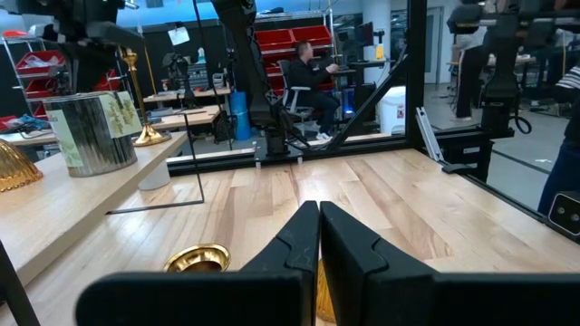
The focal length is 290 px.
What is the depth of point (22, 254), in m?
0.190
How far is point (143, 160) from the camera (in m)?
0.382
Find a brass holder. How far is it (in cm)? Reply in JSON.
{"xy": [151, 137], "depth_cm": 47.8}
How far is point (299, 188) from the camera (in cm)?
60.9
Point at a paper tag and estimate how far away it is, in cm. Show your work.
Position in the image: (55, 116)
Opposite edges: (53, 110), (76, 167)
Span in pixels = sqrt((76 - 53)^2 + (167 - 110)^2) = 61 px
True span ≈ 7.1 cm
Distance from the camera = focal length * true span / span in pixels = 290 * 7.1 / 61 = 33.8 cm
